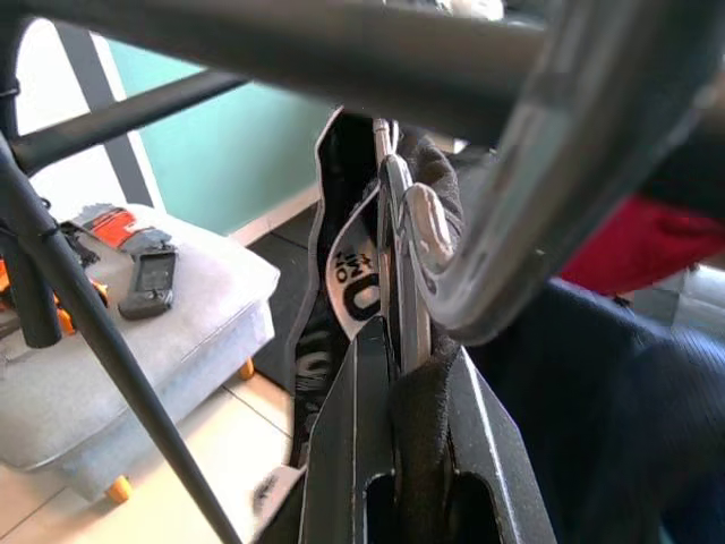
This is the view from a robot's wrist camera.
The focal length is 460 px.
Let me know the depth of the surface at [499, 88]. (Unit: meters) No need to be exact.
0.07
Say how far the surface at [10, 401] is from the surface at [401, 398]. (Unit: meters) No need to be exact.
0.81
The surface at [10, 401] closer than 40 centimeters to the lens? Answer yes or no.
No.
